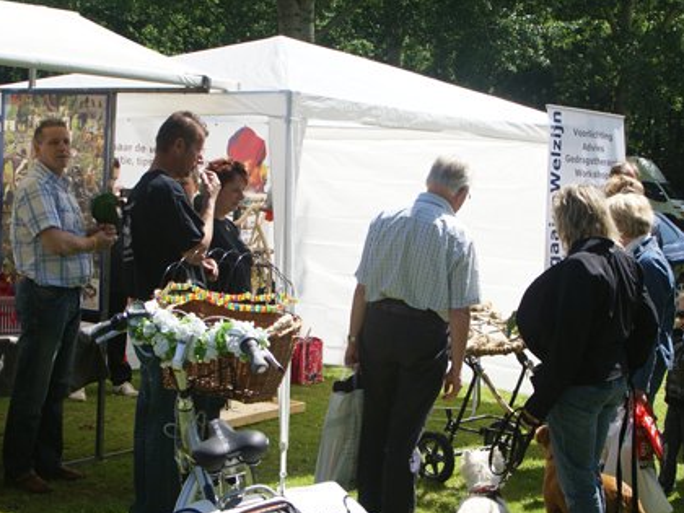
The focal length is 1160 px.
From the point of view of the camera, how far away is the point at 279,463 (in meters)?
6.79

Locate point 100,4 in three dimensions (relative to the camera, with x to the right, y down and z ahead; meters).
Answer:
(-3.86, -4.03, 18.60)

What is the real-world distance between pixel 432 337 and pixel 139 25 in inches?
812

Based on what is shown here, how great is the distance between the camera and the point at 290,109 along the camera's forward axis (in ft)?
22.4

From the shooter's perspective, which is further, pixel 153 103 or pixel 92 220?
pixel 153 103

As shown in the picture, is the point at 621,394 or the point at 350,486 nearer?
the point at 621,394

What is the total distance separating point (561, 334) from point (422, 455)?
259 cm

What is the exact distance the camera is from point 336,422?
17.3ft

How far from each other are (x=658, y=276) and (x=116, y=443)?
345 centimetres

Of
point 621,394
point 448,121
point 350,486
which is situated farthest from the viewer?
point 448,121

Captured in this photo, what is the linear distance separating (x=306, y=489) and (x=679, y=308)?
11.4 ft

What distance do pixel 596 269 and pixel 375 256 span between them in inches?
41.6

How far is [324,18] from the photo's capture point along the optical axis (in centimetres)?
2209

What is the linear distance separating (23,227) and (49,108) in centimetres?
138

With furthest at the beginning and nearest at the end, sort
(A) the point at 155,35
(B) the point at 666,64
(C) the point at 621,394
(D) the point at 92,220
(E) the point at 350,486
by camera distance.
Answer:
(B) the point at 666,64 > (A) the point at 155,35 > (D) the point at 92,220 > (E) the point at 350,486 > (C) the point at 621,394

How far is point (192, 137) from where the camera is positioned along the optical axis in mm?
5518

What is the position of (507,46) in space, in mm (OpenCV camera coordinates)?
(2952, -3750, 20691)

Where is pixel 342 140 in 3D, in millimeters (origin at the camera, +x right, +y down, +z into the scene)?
(8, -1045, 10487)

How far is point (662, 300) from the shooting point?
5688mm

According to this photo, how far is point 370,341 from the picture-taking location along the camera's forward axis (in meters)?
5.05

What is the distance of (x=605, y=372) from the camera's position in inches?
174

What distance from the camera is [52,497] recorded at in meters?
5.90

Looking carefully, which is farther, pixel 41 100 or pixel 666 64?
pixel 666 64
